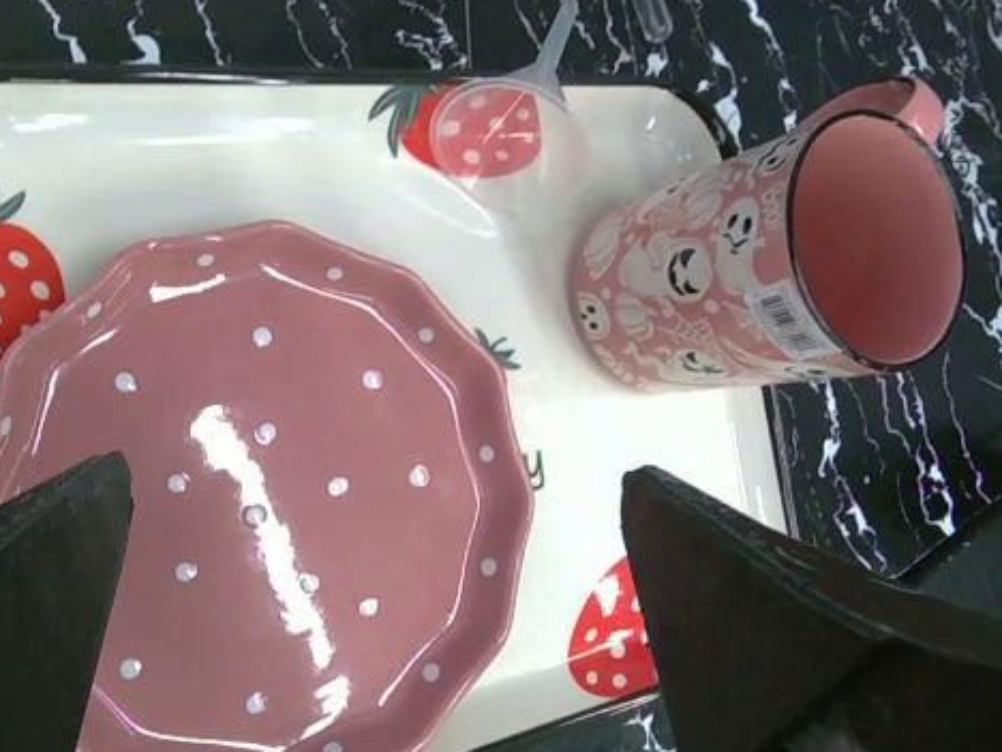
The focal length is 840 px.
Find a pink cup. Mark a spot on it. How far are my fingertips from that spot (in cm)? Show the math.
Where the fingertips would meet: pixel (379, 483), depth ≈ 14.9 cm
Pink cup: pixel (795, 281), depth ≈ 25.3 cm
Forward = object depth − fingertip depth = 25.3 − 14.9 = 10.4 cm
Right of the fingertips ≈ 12.5 cm
Down from the fingertips ≈ -4.8 cm
Straight-line distance = √(forward² + right² + down²) = √(10.4² + 12.5² + (-4.8)²) = 17.0 cm
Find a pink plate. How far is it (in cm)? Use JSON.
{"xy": [309, 420], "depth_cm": 30.1}
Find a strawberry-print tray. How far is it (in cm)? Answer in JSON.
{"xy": [18, 178], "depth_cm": 27.8}
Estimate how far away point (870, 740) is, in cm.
7.5
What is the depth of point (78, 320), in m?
0.264
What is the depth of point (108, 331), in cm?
27.4
